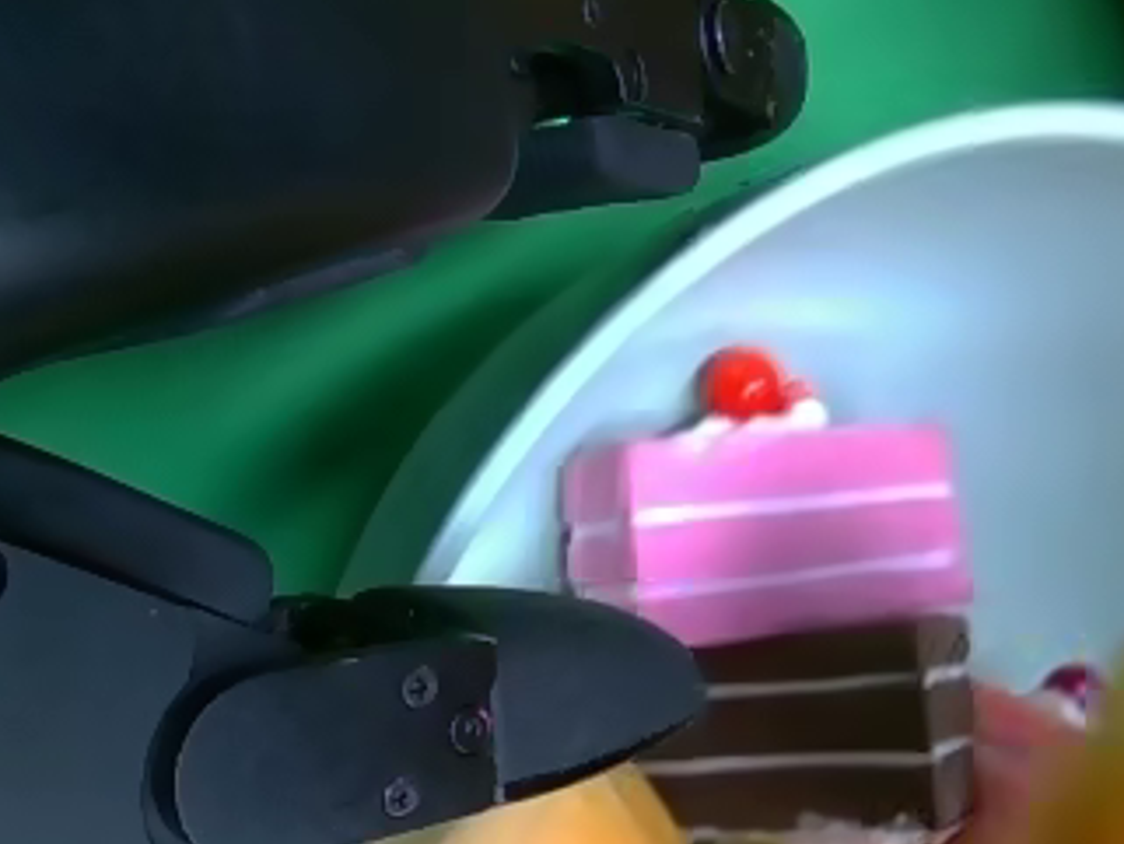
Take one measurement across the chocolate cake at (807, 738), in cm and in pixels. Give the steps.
True size ≈ 3.1 cm
Opposite edges: (802, 631), (812, 824)
Size in pixels = √((812 − 802)² + (824 − 631)²) = 193 px
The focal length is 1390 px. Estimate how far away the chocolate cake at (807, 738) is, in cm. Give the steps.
Depth = focal length × true size / size in pixels = 1390 × 3.1 / 193 = 22.3 cm
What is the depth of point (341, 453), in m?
0.24
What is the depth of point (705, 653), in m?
0.23
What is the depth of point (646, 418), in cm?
24.1
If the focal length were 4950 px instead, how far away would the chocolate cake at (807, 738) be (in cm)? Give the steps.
Depth = focal length × true size / size in pixels = 4950 × 3.1 / 193 = 79.5 cm
